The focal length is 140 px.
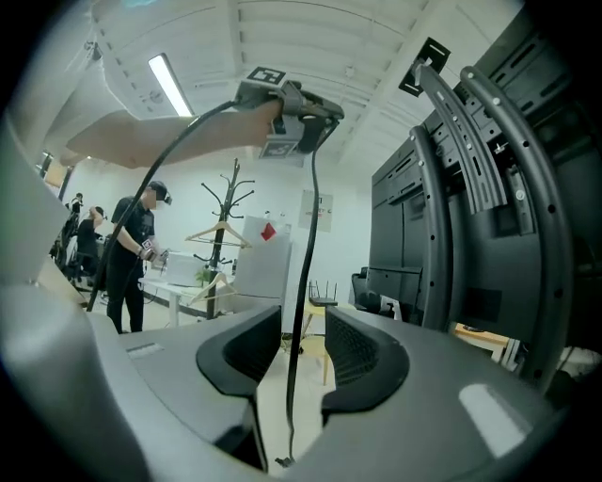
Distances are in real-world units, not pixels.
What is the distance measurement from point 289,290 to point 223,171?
2.207m

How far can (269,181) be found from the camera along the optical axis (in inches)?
86.27

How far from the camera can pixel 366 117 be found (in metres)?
1.248

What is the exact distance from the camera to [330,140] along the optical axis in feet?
6.202

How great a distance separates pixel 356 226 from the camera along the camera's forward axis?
209.9 centimetres

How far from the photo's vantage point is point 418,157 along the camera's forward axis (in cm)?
26.3

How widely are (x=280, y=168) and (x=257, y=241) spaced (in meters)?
1.487

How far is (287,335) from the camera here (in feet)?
5.536

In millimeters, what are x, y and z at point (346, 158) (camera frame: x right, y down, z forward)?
(686, -1240, 2000)

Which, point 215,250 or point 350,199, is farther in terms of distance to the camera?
point 350,199

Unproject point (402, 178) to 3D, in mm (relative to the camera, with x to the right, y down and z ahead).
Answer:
(328, -196, 392)

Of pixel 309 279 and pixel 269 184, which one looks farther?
pixel 269 184

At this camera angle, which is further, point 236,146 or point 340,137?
point 340,137

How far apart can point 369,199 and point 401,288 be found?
216.0 centimetres

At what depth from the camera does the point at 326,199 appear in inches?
81.70

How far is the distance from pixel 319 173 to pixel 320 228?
0.905 meters

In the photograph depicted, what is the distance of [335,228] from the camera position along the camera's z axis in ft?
6.636
